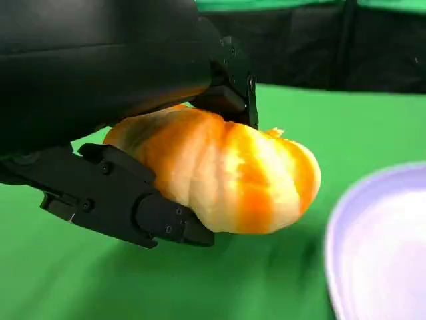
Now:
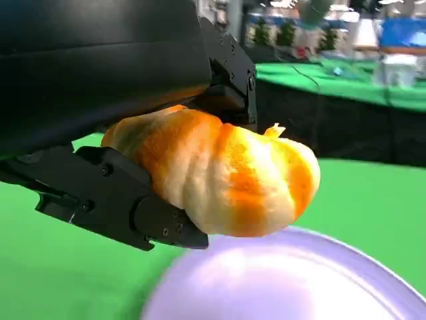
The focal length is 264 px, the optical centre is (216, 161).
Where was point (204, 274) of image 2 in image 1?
[383, 218]
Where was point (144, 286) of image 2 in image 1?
[299, 227]
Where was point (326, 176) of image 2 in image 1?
out of view
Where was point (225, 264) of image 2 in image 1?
[411, 209]
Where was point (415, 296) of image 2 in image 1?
out of view
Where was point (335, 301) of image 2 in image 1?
out of view
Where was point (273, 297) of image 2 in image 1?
out of view
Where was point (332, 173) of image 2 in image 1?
out of view
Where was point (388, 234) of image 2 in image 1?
out of view
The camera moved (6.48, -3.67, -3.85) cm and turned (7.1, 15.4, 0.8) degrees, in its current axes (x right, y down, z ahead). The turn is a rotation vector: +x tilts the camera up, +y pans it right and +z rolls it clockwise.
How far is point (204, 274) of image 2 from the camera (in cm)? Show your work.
In image 1: (383, 218)
Lens distortion: small
Corrected for the turn = (383, 218) rotated by (-7.1, -15.4, -0.8) degrees = (301, 243)
Disparity in x = 301 - 204 = 97 px
Pixels from centre = 301 - 216 = 85 px
Depth = (focal length × move right - pixels from centre × move ahead) / disparity = (264 × 6.48 - 85 × (-3.85)) / 97 = (1710.72 - (-327.25)) / 97 = 2037.97 / 97 = 21.0 cm
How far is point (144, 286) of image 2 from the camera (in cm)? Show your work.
In image 1: (299, 227)
Lens distortion: small
Corrected for the turn = (299, 227) rotated by (-7.1, -15.4, -0.8) degrees = (228, 258)
Disparity in x = 228 - 144 = 84 px
Pixels from centre = 228 - 216 = 12 px
Depth = (focal length × move right - pixels from centre × move ahead) / disparity = (264 × 6.48 - 12 × (-3.85)) / 84 = (1710.72 - (-46.2)) / 84 = 1756.92 / 84 = 20.9 cm
